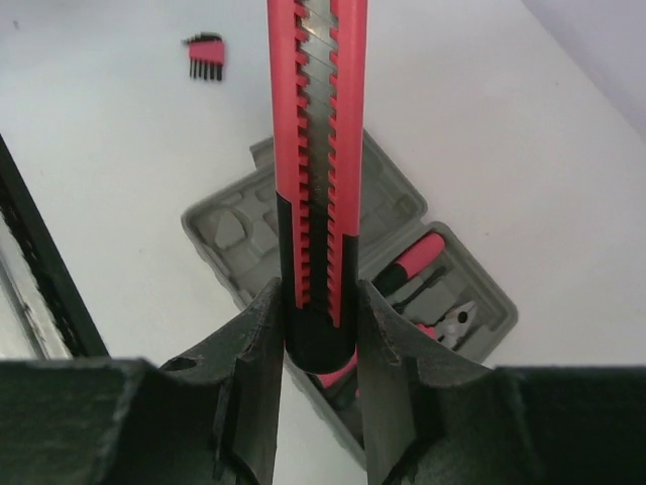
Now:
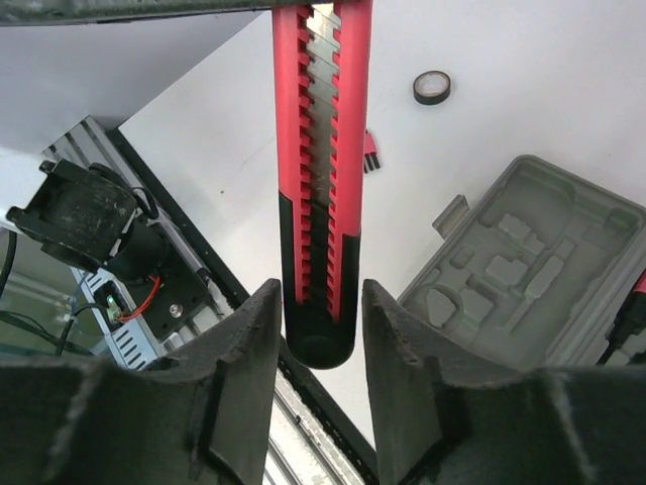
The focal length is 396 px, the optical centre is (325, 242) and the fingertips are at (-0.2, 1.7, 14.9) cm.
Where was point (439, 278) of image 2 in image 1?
[239, 203]
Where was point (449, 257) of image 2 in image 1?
[256, 187]
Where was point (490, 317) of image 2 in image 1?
[272, 252]
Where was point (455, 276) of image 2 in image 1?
[255, 206]
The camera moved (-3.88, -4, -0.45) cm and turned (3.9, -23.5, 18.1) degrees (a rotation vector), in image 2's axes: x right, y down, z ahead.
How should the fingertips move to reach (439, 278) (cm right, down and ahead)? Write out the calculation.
Same point in image 1: (239, 203)
Lens distortion: small
Without the rotation = (239, 203) rotated by (-3.9, 23.5, -18.1) degrees = (398, 233)
Parallax in y = 233 - 278 = -45 px
Pixels from centre = 233 - 242 = -9 px
Depth = (focal length * move down - pixels from centre * move ahead) / parallax = (396 * (-4) - (-9) * (-0.45)) / (-45) = (-1584 - 4.05) / (-45) = -1588.05 / (-45) = 35.3 cm
Right of the camera = (x - centre x) * depth / focal length = (439 - 325) * 35.3 / 396 = 10.2 cm
Down from the camera = (y - centre y) * depth / focal length = (278 - 242) * 35.3 / 396 = 3.2 cm
Offset = (right, down, depth) - fingertips = (10.2, 3.2, 35.3) - (-0.2, 1.7, 14.9) = (10.4, 1.5, 20.4) cm
Would closing now pinch that exact spot? no
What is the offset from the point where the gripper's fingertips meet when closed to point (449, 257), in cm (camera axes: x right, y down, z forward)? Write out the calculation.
Same point in image 1: (256, 187)
Lens distortion: small
Without the rotation = (256, 187) rotated by (-3.9, 23.5, -18.1) degrees = (409, 212)
Parallax in y = 212 - 257 = -45 px
Pixels from centre = 212 - 242 = -30 px
Depth = (focal length * move down - pixels from centre * move ahead) / parallax = (396 * (-4) - (-30) * (-0.45)) / (-45) = (-1584 - 13.5) / (-45) = -1597.5 / (-45) = 35.5 cm
Right of the camera = (x - centre x) * depth / focal length = (449 - 325) * 35.5 / 396 = 11.1 cm
Down from the camera = (y - centre y) * depth / focal length = (257 - 242) * 35.5 / 396 = 1.3 cm
Offset = (right, down, depth) - fingertips = (11.1, 1.3, 35.5) - (-0.2, 1.7, 14.9) = (11.3, -0.4, 20.6) cm
Would closing now pinch that exact spot? no
